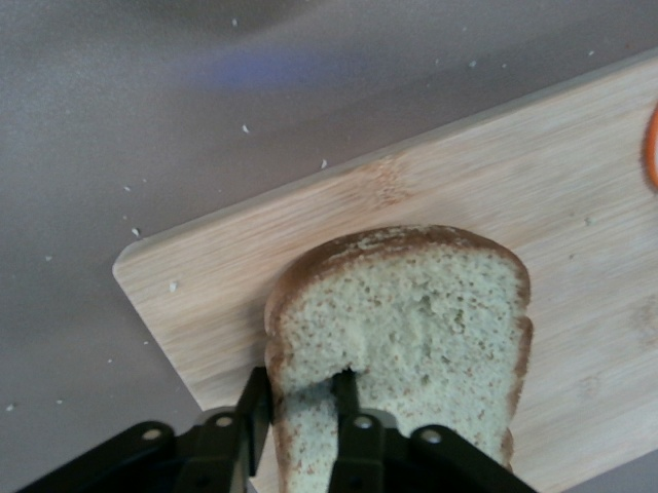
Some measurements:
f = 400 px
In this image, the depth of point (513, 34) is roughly 14 cm.
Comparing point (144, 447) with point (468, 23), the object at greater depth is point (468, 23).
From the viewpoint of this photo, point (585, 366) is 20 cm away.
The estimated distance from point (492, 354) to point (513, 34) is 12 cm.
